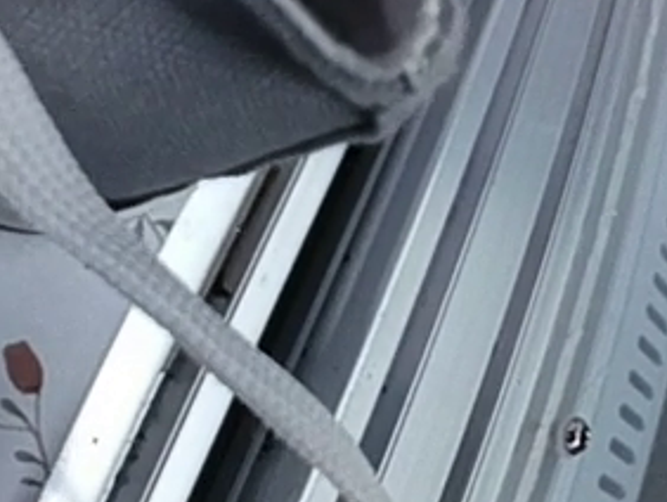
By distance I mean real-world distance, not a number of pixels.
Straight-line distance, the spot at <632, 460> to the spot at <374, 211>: 13cm.
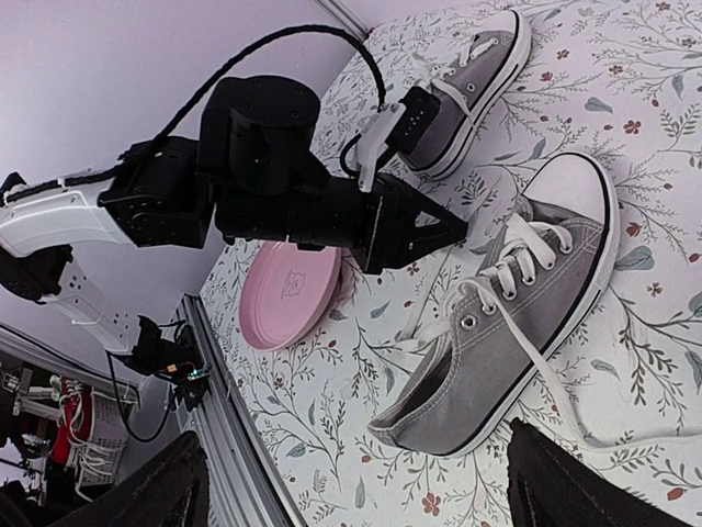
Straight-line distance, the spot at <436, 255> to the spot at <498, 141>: 14cm.
